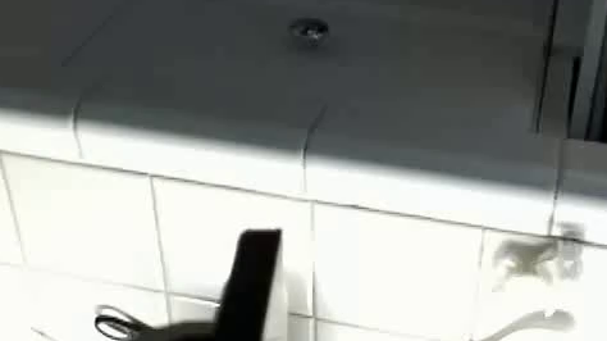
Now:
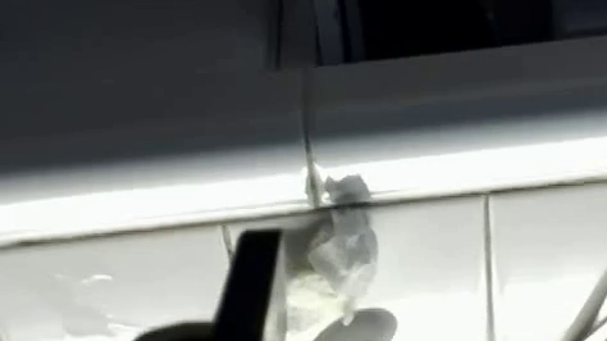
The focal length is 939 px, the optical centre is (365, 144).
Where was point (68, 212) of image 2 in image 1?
[388, 194]
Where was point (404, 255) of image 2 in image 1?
[599, 282]
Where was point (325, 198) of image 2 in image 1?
[557, 231]
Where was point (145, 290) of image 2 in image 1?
[416, 255]
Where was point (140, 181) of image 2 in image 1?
[440, 188]
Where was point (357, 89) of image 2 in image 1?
[597, 163]
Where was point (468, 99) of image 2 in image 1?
out of view
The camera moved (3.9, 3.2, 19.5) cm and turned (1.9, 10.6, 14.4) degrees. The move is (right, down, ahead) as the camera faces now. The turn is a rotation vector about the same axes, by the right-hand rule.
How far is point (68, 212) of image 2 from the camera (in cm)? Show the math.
Match in image 1: (388, 194)
Lens distortion: small
Corrected for the turn = (388, 194) rotated by (-1.9, -10.6, -14.4) degrees = (231, 240)
Shift in x = 231 − 68 = 163 px
Pixels from centre = 231 − 365 = -134 px
Depth = (focal length × move right − pixels from centre × move ahead) ÷ shift = (939 × 3.9 − (-134) × 19.5) ÷ 163 = (3662.1 − (-2613)) ÷ 163 = 6275.1 ÷ 163 = 38.5 cm
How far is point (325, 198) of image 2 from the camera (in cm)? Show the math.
Match in image 1: (557, 231)
Lens distortion: small
Corrected for the turn = (557, 231) rotated by (-1.9, -10.6, -14.4) degrees = (402, 232)
Shift in x = 402 − 325 = 77 px
Pixels from centre = 402 − 365 = 37 px
Depth = (focal length × move right − pixels from centre × move ahead) ÷ shift = (939 × 3.9 − 37 × 19.5) ÷ 77 = (3662.1 − 721.5) ÷ 77 = 2940.6 ÷ 77 = 38.2 cm
